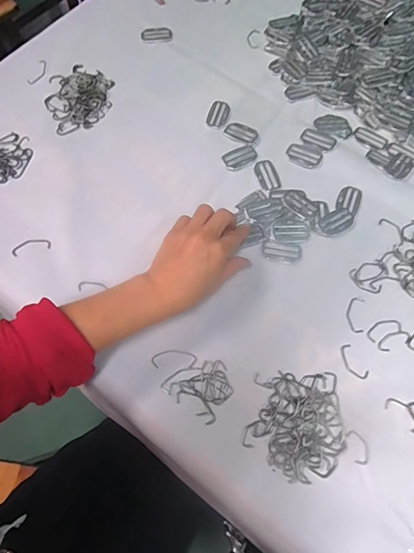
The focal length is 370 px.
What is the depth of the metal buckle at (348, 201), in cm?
46.2
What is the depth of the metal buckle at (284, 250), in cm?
43.5
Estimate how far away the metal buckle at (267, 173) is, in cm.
47.5
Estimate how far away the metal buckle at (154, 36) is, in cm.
56.8
